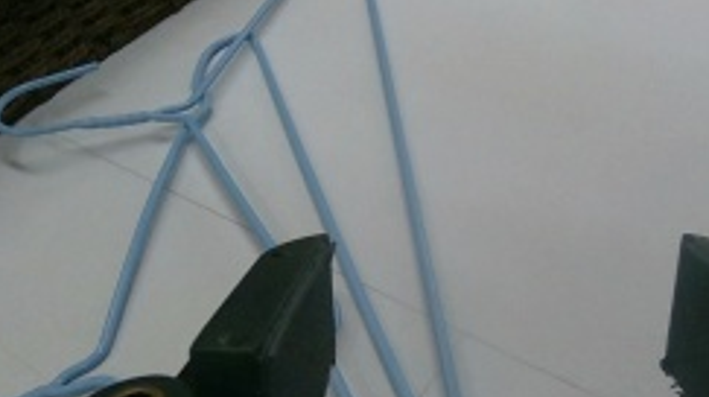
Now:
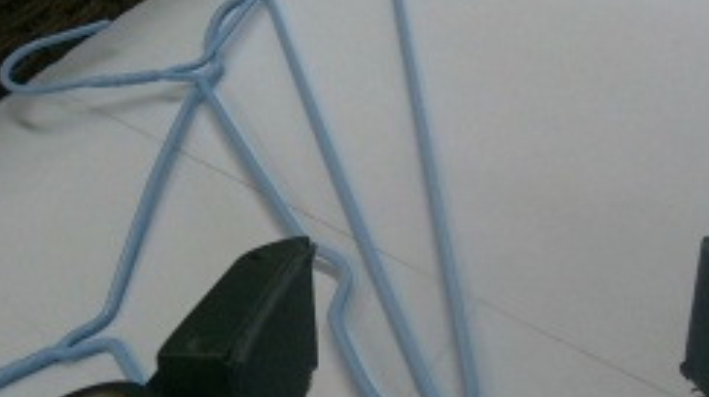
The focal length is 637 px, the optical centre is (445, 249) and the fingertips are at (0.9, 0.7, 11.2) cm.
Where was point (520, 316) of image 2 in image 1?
[504, 347]
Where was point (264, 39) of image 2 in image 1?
[250, 80]
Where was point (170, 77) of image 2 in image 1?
[159, 118]
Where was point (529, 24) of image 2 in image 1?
[506, 66]
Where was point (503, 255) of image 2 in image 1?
[486, 288]
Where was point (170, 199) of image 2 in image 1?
[161, 238]
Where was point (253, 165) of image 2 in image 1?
[242, 204]
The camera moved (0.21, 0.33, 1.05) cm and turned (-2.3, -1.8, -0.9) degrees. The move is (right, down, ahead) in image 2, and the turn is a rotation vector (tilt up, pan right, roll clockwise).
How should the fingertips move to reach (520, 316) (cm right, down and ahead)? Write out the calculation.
Match in image 1: (504, 347)
Lens distortion: small
Corrected for the turn = (504, 347) rotated by (2.3, 1.8, 0.9) degrees = (523, 322)
Disparity in y = 322 - 316 = 6 px, too small to triangulate
Estimated depth ≈ 20.5 cm
Right of the camera = (x - centre x) × depth / focal length = (520 - 445) × 20.5 / 637 = 2.4 cm
Down from the camera = (y - centre y) × depth / focal length = (316 - 249) × 20.5 / 637 = 2.2 cm
Offset = (right, down, depth) - fingertips = (2.4, 2.2, 20.5) - (0.9, 0.7, 11.2) = (1.5, 1.5, 9.3) cm
Between the fingers? no
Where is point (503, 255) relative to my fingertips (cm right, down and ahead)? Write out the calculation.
Match in image 1: (486, 288)
Lens distortion: small
Corrected for the turn = (486, 288) rotated by (2.3, 1.8, 0.9) degrees = (506, 263)
Disparity in y = 263 - 255 = 8 px, too small to triangulate
Estimated depth ≈ 22.1 cm
Right of the camera = (x - centre x) × depth / focal length = (503 - 445) × 22.1 / 637 = 2.0 cm
Down from the camera = (y - centre y) × depth / focal length = (255 - 249) × 22.1 / 637 = 0.2 cm
Offset = (right, down, depth) - fingertips = (2.0, 0.2, 22.1) - (0.9, 0.7, 11.2) = (1.1, -0.5, 10.9) cm
Between the fingers? no
